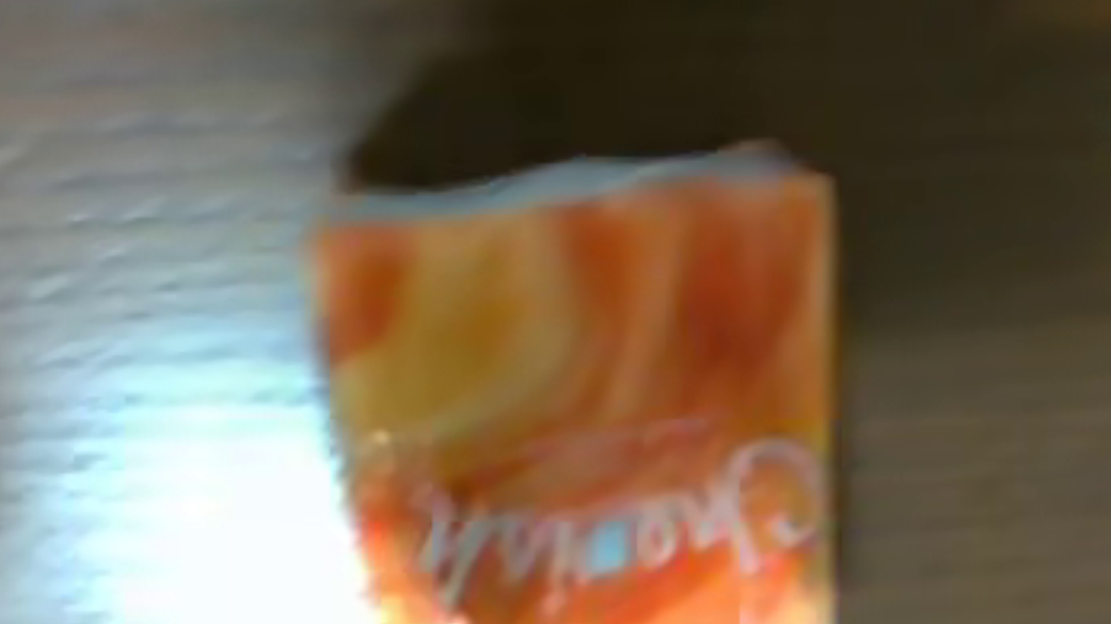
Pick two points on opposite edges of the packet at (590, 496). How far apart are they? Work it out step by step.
Actual span ≈ 4.8 cm
Edges: (358, 534), (826, 458)
Span in the image = √((826 - 358)² + (534 - 458)²) = 474 px
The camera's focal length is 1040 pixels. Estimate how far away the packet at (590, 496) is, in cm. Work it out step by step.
Distance from the camera = focal length × actual span / span in the image = 1040 × 4.8 / 474 = 10.5 cm
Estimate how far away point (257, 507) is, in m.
0.131
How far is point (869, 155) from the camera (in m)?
0.126
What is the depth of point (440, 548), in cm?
10.1
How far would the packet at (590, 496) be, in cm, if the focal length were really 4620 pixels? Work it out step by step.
Distance from the camera = focal length × actual span / span in the image = 4620 × 4.8 / 474 = 46.8 cm
